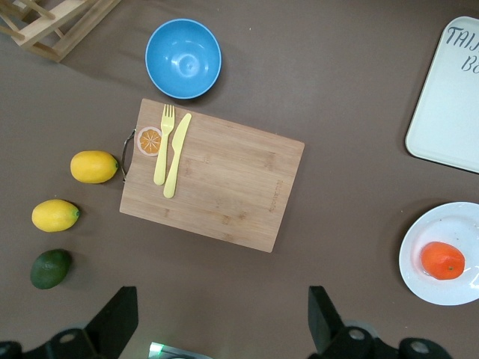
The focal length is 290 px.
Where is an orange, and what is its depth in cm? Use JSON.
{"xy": [443, 260], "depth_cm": 55.8}
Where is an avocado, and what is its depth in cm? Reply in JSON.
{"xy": [52, 268], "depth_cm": 58.3}
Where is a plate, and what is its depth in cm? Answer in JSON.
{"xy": [441, 221], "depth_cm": 59.7}
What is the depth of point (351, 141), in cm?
58.0
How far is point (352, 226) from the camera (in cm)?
60.8
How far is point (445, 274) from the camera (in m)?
0.561
